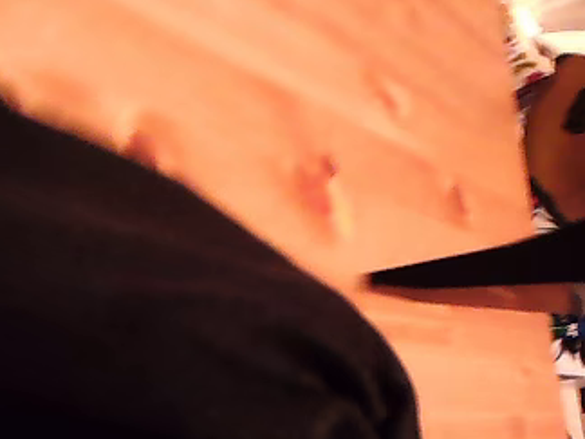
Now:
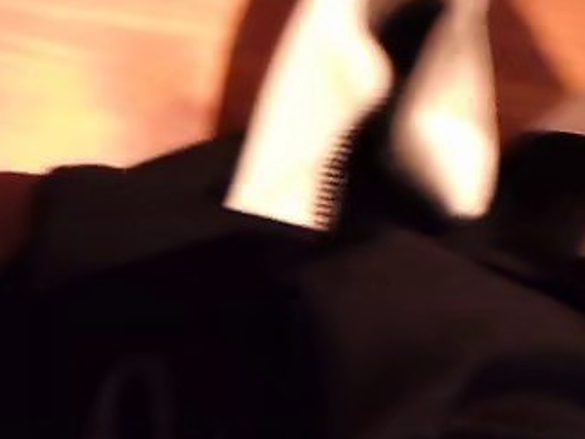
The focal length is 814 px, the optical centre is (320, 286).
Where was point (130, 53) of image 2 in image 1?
out of view
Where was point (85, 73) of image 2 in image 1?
out of view
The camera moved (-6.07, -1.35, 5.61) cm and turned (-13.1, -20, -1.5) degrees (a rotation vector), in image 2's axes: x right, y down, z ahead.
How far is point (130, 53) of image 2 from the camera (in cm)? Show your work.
Same point in image 1: out of view, so can't triangulate
Depth ≈ 18.0 cm
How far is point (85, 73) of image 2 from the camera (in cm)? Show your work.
Same point in image 1: out of view, so can't triangulate
Depth ≈ 17.4 cm
